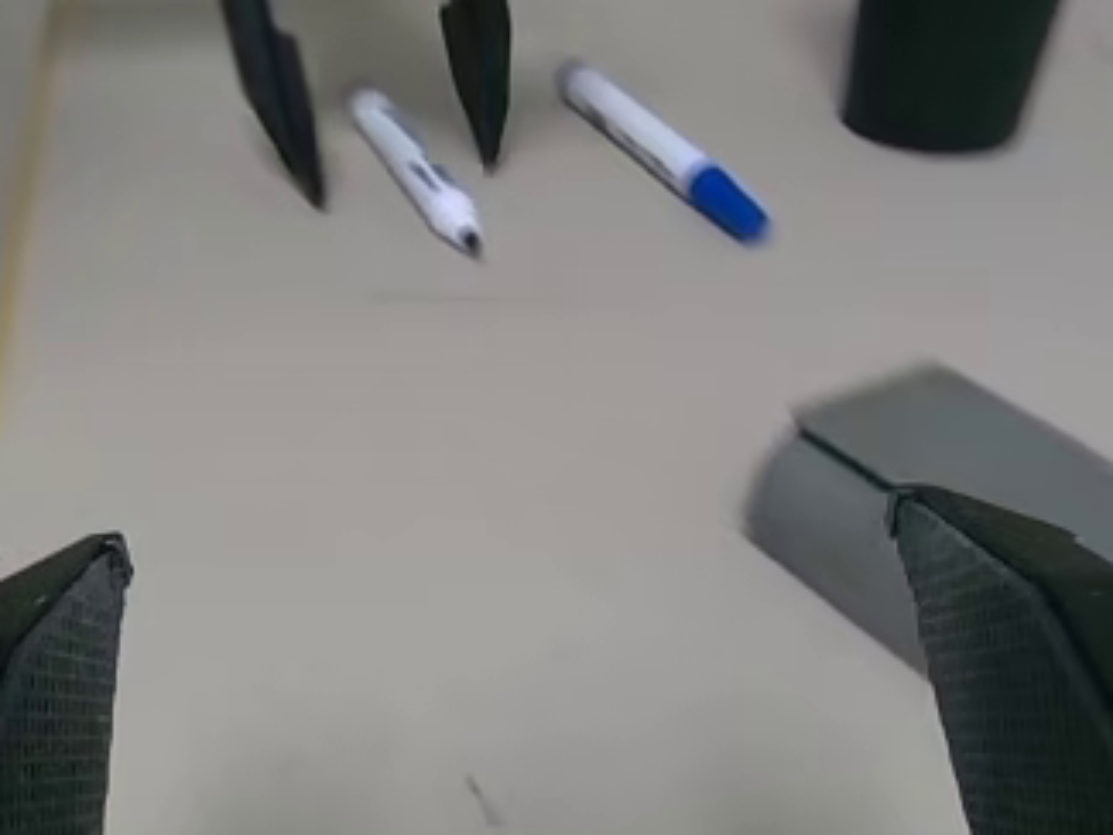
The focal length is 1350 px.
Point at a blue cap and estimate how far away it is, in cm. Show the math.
Location: (714, 193)
Edge pixels: (696, 176), (759, 239)
Size in pixels = √((759 - 696)² + (239 - 176)²) = 89 px
Real size ≈ 2.8 cm
Distance = focal length × real size / size in pixels = 1350 × 2.8 / 89 = 42.5 cm
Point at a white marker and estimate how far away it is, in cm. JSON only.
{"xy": [601, 100], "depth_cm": 46.3}
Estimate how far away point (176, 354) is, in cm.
36.0
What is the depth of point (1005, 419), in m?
0.283
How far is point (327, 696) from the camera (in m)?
0.260
